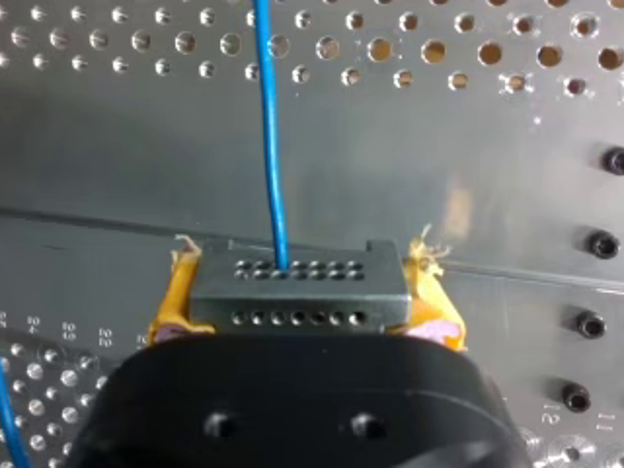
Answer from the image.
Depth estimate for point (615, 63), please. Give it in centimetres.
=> 20.8cm.
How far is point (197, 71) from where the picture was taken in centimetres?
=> 25.1cm.
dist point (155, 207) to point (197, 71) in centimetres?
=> 6.3cm.
